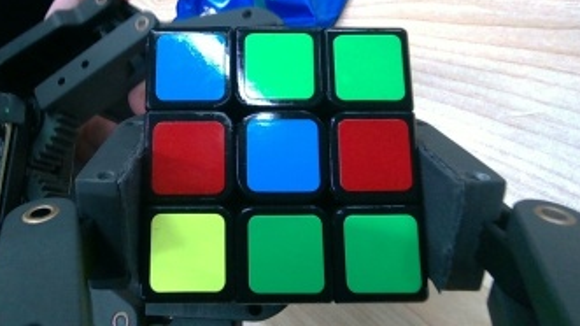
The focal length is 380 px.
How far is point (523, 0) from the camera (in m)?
0.18
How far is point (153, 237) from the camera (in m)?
0.08
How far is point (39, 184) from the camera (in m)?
0.12
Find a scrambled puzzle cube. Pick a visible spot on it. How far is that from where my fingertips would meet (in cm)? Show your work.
Where the fingertips would meet: at (268, 144), depth ~ 11.2 cm
Scrambled puzzle cube: at (282, 197), depth ~ 7.9 cm
Ahead = object depth - fingertip depth = 7.9 - 11.2 = -3.3 cm
Right of the fingertips ~ 0.0 cm
Down from the fingertips ~ 0.8 cm
Total distance = sqrt(ahead**2 + right**2 + down**2) = sqrt((-3.3)**2 + 0.0**2 + 0.8**2) = 3.4 cm
